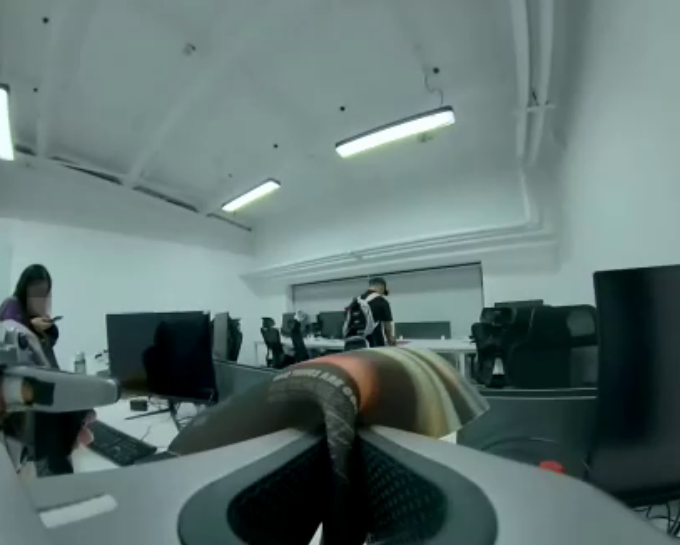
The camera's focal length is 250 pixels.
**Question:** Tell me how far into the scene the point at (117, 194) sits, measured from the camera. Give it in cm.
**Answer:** I'd estimate 323.4 cm.

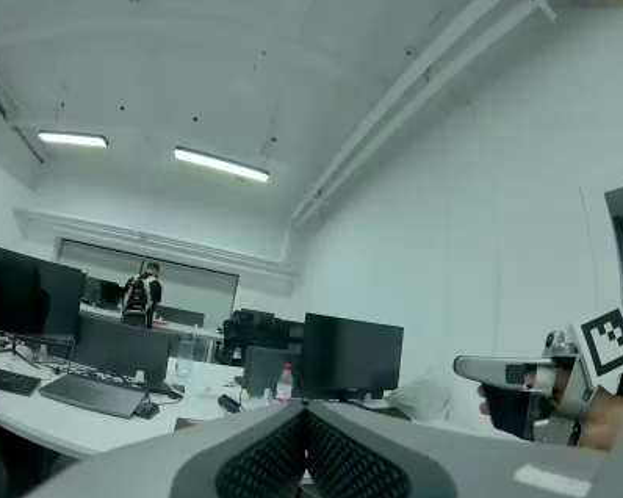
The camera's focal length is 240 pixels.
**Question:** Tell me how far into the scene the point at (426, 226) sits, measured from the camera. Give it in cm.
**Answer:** I'd estimate 163.2 cm.

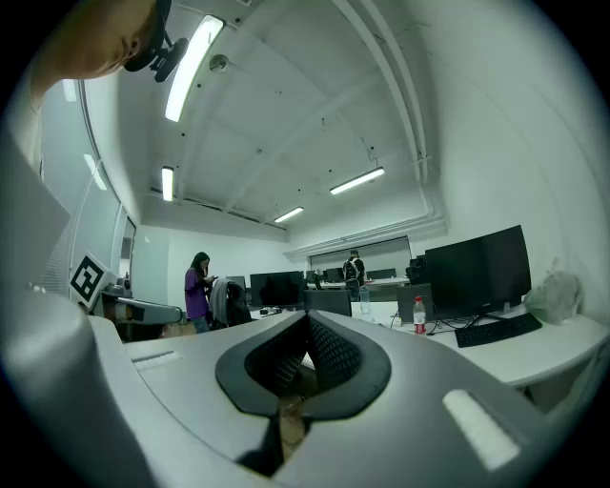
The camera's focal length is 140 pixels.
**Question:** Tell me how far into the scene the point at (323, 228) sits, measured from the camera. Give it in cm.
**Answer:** I'd estimate 495.3 cm.

